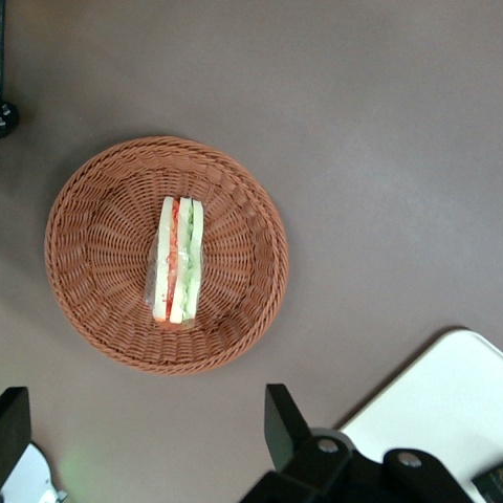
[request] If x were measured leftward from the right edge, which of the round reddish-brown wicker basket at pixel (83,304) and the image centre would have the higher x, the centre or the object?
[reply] the object
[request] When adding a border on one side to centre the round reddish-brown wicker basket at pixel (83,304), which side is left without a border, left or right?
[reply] right
